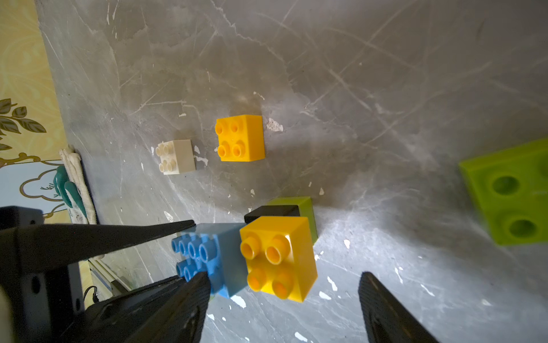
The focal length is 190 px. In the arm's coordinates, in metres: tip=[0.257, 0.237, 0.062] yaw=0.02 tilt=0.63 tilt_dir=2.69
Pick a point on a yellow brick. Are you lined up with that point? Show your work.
Yellow brick: pixel (276, 250)
Going straight down, the gripper lands at: (281, 282)
Gap right in the image ~ -0.001 m
Gap up in the image ~ 0.017 m
Image right, in the arm's axes = (cos(yaw), sin(yaw)) = (cos(0.02), sin(0.02)) = (1.000, 0.020)
Image up, in the arm's axes = (-sin(yaw), cos(yaw)) = (-0.020, 1.000)
Move = gap right * image right + gap up * image up = -0.001 * (1.000, 0.020) + 0.017 * (-0.020, 1.000) = (-0.001, 0.017) m
New position = tip + move = (0.257, 0.237) + (-0.001, 0.017) = (0.256, 0.254) m
Length of the move = sqrt((-0.001)**2 + 0.017**2) = 0.017 m
Lined up (within 0.02 m)? 0.017 < 0.02, so yes
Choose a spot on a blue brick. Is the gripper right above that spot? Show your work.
Blue brick: pixel (210, 247)
Going straight down, the gripper lands at: (281, 282)
Gap right in the image ~ -0.035 m
Gap up in the image ~ 0.013 m
Image right, in the arm's axes = (cos(yaw), sin(yaw)) = (cos(0.02), sin(0.02)) = (1.000, 0.020)
Image up, in the arm's axes = (-sin(yaw), cos(yaw)) = (-0.020, 1.000)
Move = gap right * image right + gap up * image up = -0.035 * (1.000, 0.020) + 0.013 * (-0.020, 1.000) = (-0.035, 0.012) m
New position = tip + move = (0.257, 0.237) + (-0.035, 0.012) = (0.222, 0.249) m
Length of the move = sqrt((-0.035)**2 + 0.012**2) = 0.037 m
Lined up (within 0.02 m)? 0.037 >= 0.02, so no
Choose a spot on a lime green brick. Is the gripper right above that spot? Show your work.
Lime green brick: pixel (505, 176)
Going straight down, the gripper lands at: (281, 282)
Gap right in the image ~ 0.078 m
Gap up in the image ~ 0.052 m
Image right, in the arm's axes = (cos(yaw), sin(yaw)) = (cos(0.02), sin(0.02)) = (1.000, 0.020)
Image up, in the arm's axes = (-sin(yaw), cos(yaw)) = (-0.020, 1.000)
Move = gap right * image right + gap up * image up = 0.078 * (1.000, 0.020) + 0.052 * (-0.020, 1.000) = (0.077, 0.054) m
New position = tip + move = (0.257, 0.237) + (0.077, 0.054) = (0.334, 0.291) m
Length of the move = sqrt(0.077**2 + 0.054**2) = 0.094 m
Lined up (within 0.02 m)? 0.094 >= 0.02, so no
